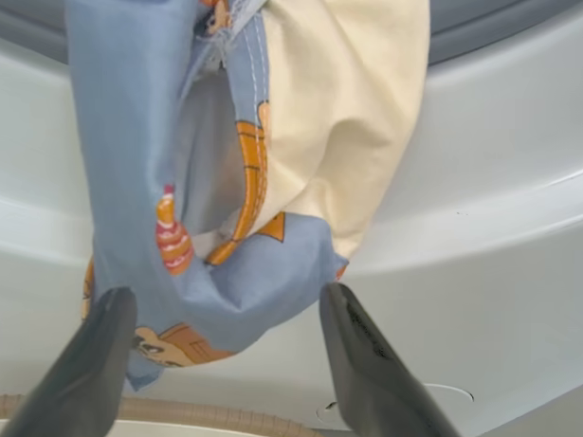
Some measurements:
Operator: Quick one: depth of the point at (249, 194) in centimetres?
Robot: 12.3cm
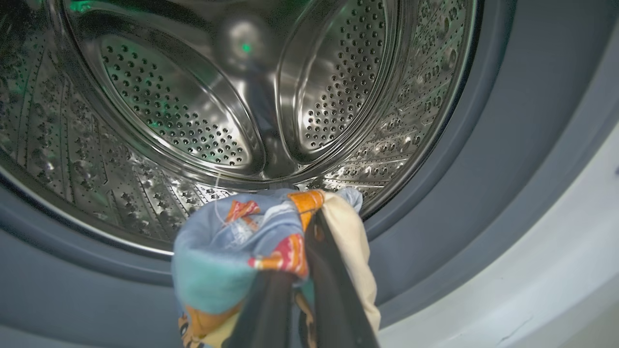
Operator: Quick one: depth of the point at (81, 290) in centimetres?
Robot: 14.5cm
